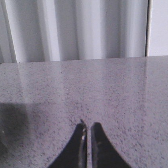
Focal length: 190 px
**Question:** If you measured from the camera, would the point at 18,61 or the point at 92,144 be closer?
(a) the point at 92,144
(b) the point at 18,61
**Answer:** a

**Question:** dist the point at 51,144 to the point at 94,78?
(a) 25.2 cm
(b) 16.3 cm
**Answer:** a

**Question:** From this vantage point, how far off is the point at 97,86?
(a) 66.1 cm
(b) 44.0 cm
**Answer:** b

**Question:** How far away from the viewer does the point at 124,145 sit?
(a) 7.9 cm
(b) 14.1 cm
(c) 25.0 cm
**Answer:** c

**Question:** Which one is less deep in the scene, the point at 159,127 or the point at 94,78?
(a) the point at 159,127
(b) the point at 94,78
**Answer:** a

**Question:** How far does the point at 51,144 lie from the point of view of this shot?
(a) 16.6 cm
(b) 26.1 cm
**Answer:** b

